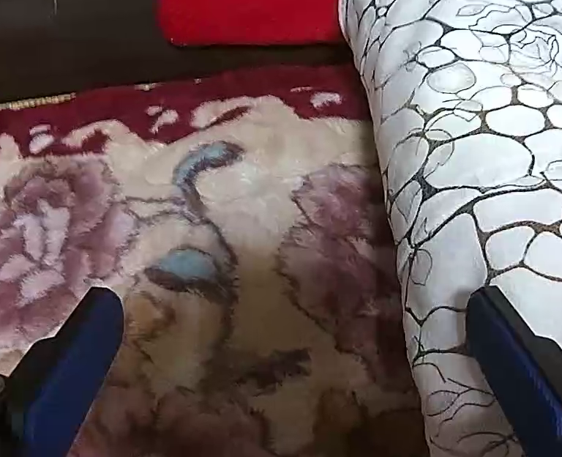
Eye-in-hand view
> How far off is pixel column 66, row 133 from whoever took this picture? Give it in mm.
287 millimeters.
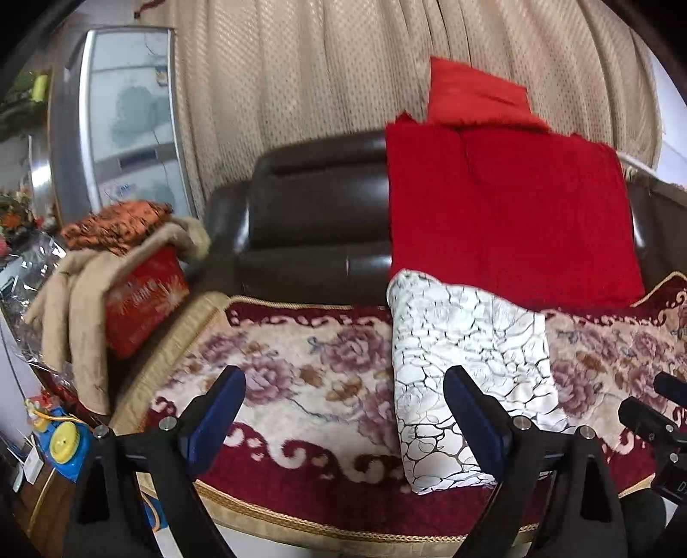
> How far off is pixel column 460, row 254 from whoever took this picture? Give it in mm.
602 millimeters.
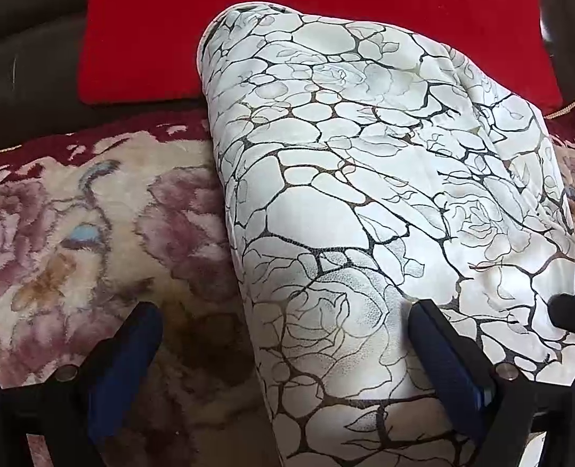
> How far off is pixel column 356, row 355 from whoever took this picture? Give it in mm.
101 millimeters.
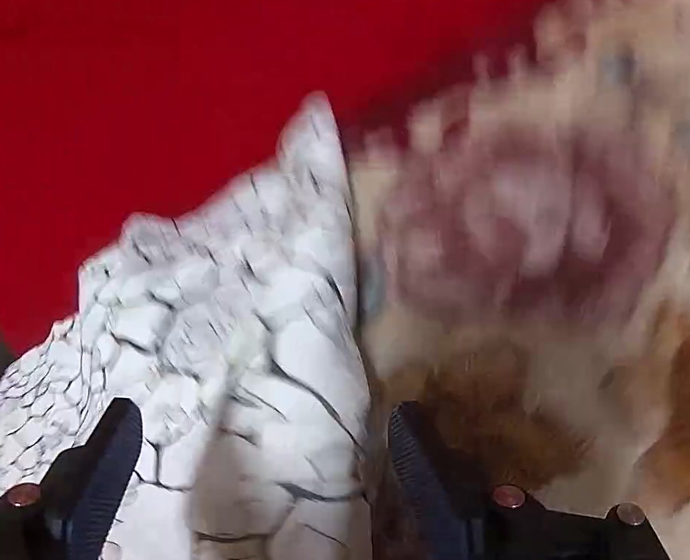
> How far off is pixel column 603, row 62 from whoever took this picture? Give it in mm.
163 millimeters.
